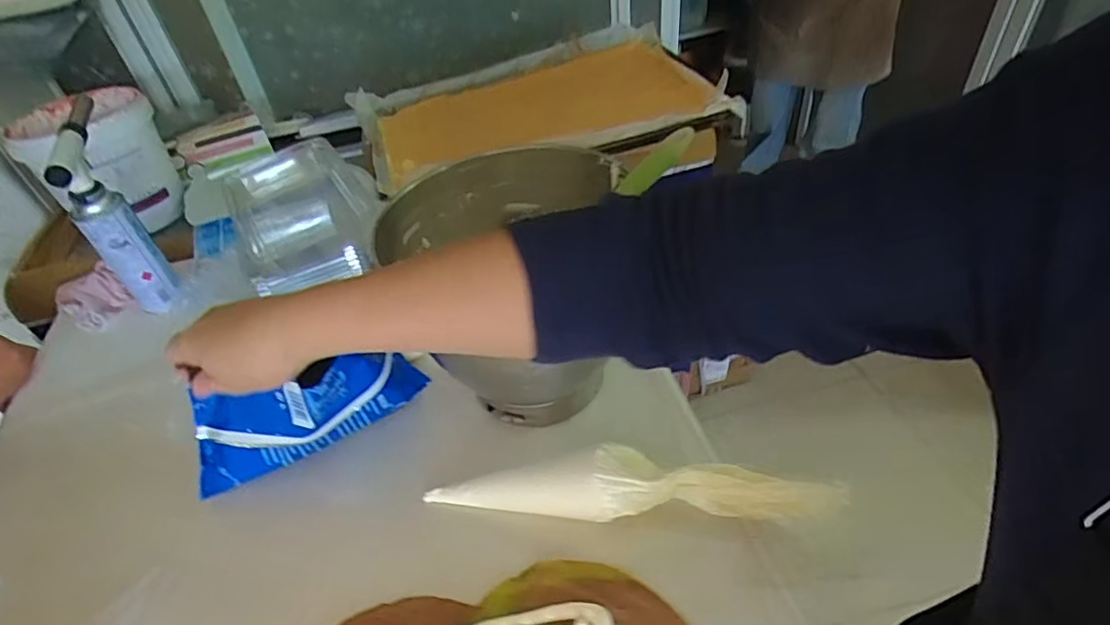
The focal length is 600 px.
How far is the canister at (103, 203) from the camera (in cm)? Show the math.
Edges: (70, 110), (166, 310)
Physical span ≈ 30.6 cm
Apparent span = √((166 - 70)² + (310 - 110)²) = 222 px
Depth = focal length × physical span / apparent span = 600 × 30.6 / 222 = 82.7 cm
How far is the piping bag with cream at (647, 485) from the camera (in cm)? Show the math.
Edges: (423, 495), (845, 495)
Physical span ≈ 37.3 cm
Apparent span = 845 - 423 = 422 px
Depth = focal length × physical span / apparent span = 600 × 37.3 / 422 = 53.0 cm
